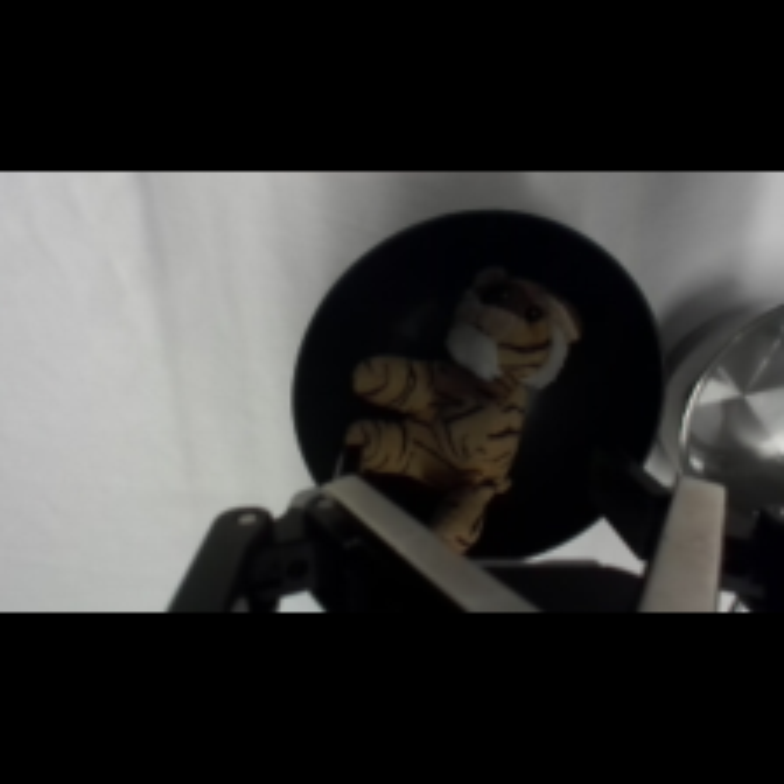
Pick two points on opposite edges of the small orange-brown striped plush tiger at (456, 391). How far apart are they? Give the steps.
Real size ~ 11.2 cm
Edges: (405, 473), (526, 281)
Size in pixels = sqrt((526 - 405)**2 + (473 - 281)**2) = 227 px
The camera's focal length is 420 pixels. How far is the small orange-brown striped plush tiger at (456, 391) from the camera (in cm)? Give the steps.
Depth = focal length * real size / size in pixels = 420 * 11.2 / 227 = 20.7 cm
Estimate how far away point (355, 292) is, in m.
0.20
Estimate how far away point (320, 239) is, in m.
0.24
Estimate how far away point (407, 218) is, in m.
0.24
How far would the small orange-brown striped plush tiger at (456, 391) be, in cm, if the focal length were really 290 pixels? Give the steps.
Depth = focal length * real size / size in pixels = 290 * 11.2 / 227 = 14.3 cm
